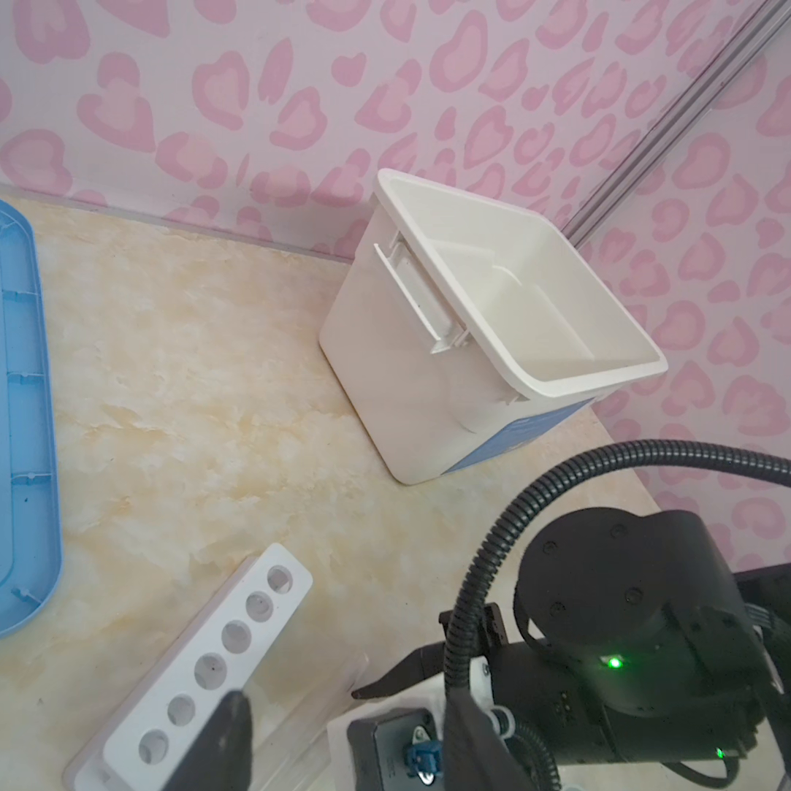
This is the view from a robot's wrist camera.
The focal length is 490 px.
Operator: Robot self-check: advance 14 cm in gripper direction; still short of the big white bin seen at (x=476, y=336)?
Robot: yes
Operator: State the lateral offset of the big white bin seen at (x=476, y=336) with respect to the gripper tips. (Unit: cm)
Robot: right by 10.0 cm
